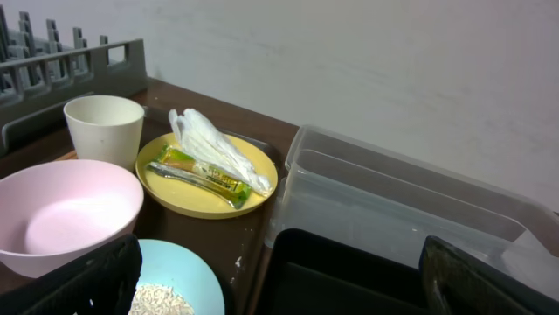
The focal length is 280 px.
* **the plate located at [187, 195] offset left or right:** 113 mm to the left
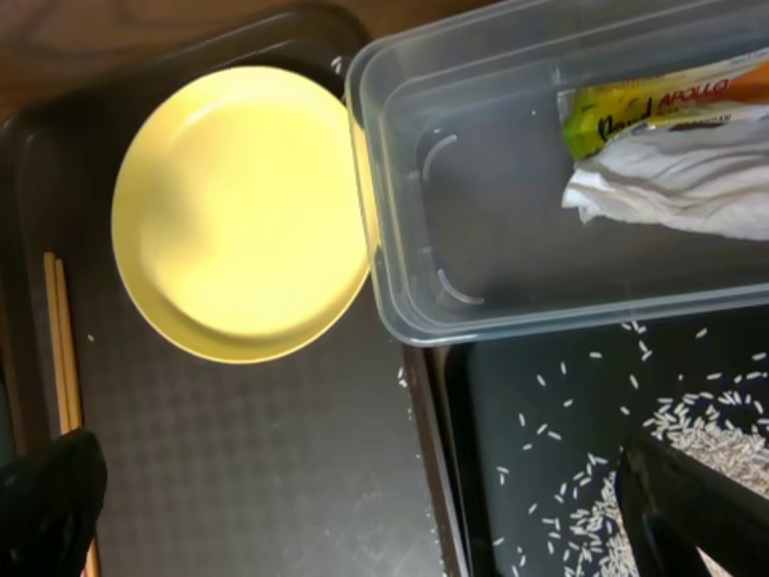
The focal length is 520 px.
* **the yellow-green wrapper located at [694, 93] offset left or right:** 170 mm to the right
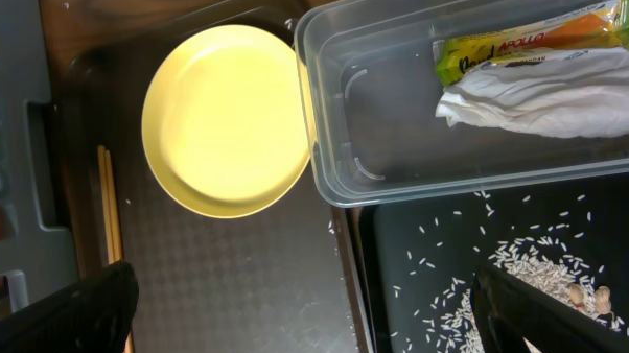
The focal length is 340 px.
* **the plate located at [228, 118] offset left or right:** 75 mm to the left
